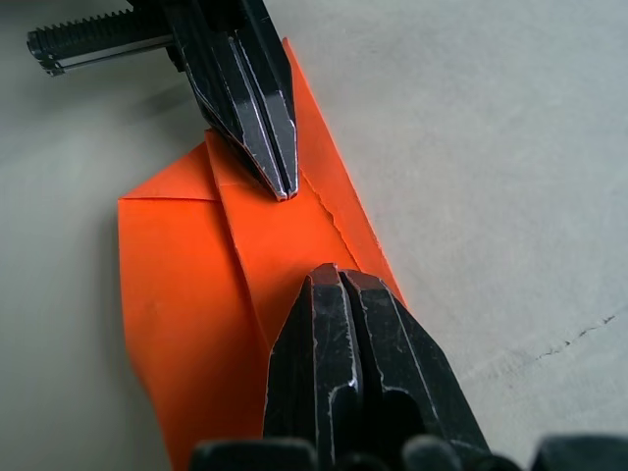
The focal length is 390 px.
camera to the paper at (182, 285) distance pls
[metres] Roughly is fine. 0.11 metres or so.
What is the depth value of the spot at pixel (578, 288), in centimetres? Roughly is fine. That's 10 centimetres.
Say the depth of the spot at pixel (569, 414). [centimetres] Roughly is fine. Maybe 8 centimetres.
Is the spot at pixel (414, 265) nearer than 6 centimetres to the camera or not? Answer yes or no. No.
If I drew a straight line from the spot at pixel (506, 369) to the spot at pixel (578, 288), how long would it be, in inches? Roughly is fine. Approximately 1 inch.
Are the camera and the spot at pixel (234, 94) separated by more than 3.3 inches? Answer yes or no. Yes.
